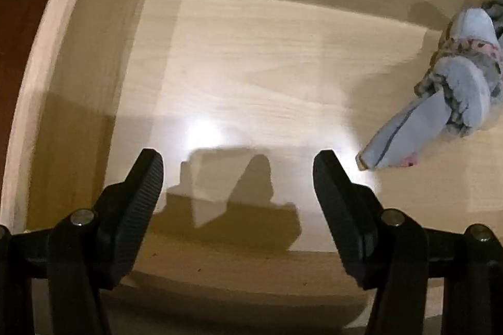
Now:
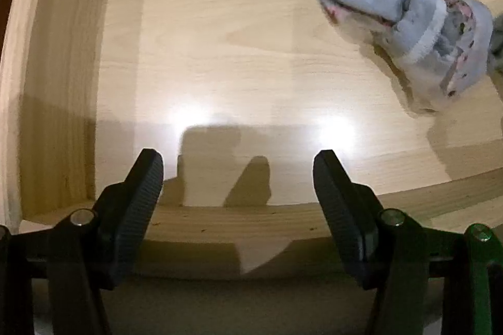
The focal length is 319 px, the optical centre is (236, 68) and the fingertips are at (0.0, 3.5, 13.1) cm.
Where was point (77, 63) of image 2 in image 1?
[102, 76]
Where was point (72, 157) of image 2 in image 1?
[82, 169]
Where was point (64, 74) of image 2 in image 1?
[87, 84]
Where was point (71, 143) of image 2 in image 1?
[83, 155]
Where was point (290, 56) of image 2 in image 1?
[312, 104]
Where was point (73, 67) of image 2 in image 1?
[97, 83]
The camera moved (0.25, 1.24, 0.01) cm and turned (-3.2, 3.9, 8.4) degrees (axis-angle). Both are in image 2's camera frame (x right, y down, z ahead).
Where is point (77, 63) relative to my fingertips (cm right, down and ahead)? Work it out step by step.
In image 1: (102, 76)
Lens distortion: too large to triangulate
Depth: about 16.2 cm
Right of the camera: about -8.9 cm
Down from the camera: about -0.3 cm
From the fingertips = (right, down, depth) - fingertips = (-8.9, -0.3, 16.2) - (0.0, 3.5, 13.1) = (-8.9, -3.8, 3.1) cm
Between the fingers? no
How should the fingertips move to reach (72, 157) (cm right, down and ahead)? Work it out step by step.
In image 1: (82, 169)
Lens distortion: too large to triangulate
Depth: about 15.1 cm
Right of the camera: about -8.9 cm
Down from the camera: about 4.8 cm
From the fingertips = (right, down, depth) - fingertips = (-8.9, 4.8, 15.1) - (0.0, 3.5, 13.1) = (-8.9, 1.3, 2.0) cm
Between the fingers? no
